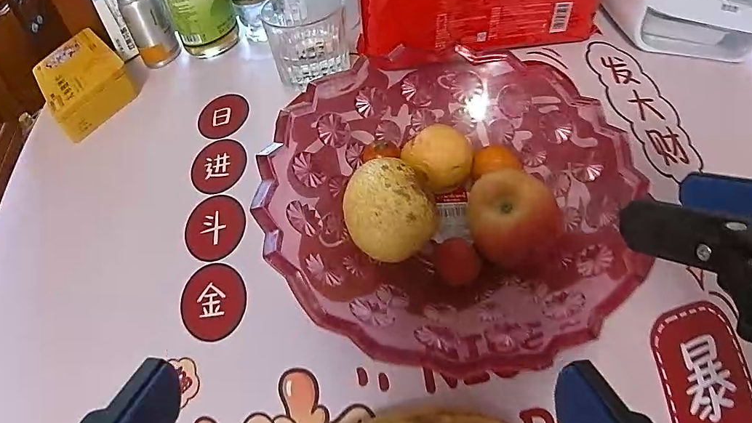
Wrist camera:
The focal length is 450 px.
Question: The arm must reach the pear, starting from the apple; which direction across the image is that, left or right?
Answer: Left

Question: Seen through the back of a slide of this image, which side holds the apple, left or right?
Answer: Left

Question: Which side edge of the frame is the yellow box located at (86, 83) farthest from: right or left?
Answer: Right

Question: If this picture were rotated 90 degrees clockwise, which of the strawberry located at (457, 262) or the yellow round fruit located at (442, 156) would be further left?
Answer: The strawberry

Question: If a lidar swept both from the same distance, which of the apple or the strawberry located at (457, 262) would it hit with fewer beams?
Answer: The strawberry

